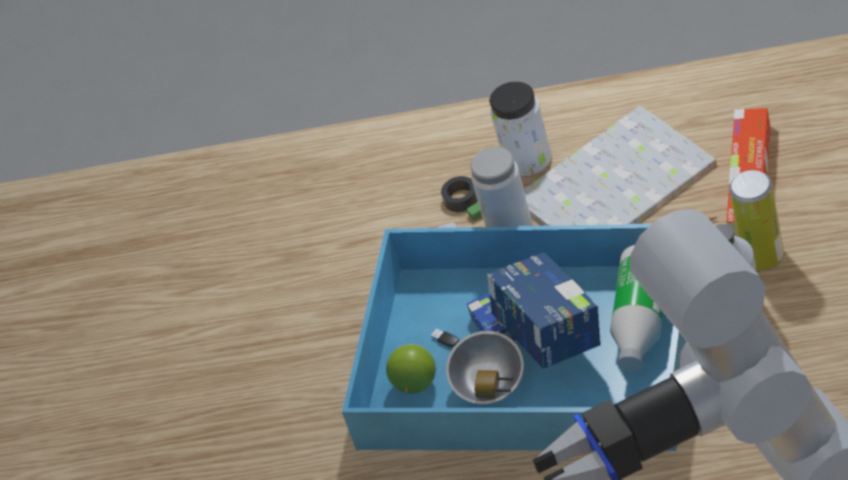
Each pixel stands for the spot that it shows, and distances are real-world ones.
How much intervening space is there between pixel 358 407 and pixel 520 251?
0.307m

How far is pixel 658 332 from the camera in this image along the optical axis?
3.301 metres

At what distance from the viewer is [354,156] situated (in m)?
3.677

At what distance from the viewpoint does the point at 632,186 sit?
3.512 metres

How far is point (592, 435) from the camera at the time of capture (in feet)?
9.261

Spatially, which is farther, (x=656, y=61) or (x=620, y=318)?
(x=656, y=61)

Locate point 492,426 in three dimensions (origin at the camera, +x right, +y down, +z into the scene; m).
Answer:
(0.082, 0.224, 3.242)

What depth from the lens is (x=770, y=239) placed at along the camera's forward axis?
3.340 metres

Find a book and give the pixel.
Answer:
(619, 175)

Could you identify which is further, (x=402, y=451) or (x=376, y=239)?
(x=376, y=239)

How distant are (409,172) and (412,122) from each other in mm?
95

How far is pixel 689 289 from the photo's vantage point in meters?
2.675

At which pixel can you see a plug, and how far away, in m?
(489, 384), 3.301 m

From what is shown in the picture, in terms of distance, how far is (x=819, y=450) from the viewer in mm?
2945

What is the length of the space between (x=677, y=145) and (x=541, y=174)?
0.604 feet

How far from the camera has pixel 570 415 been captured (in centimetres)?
320.0

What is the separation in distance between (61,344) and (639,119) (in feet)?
2.696

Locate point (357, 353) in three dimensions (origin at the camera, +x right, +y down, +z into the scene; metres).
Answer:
(-0.082, 0.140, 3.330)

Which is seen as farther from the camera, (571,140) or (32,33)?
(32,33)
